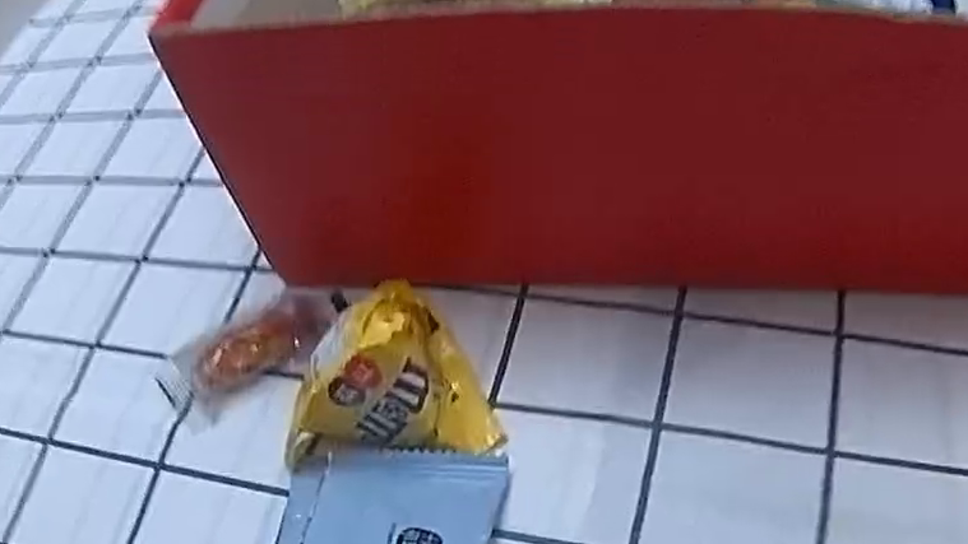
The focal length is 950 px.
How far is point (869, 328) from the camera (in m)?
0.26
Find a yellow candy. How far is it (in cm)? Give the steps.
Position in the image: (390, 377)
Edge pixels: (387, 283), (396, 446)
Apparent size = sqrt((396 - 387)**2 + (446 - 283)**2) = 163 px
Real size ~ 4.4 cm
Distance = focal length * real size / apparent size = 950 * 4.4 / 163 = 25.6 cm
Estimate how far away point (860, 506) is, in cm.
23.0
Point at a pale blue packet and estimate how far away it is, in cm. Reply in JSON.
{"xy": [383, 533], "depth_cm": 23.8}
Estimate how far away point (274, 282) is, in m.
0.31
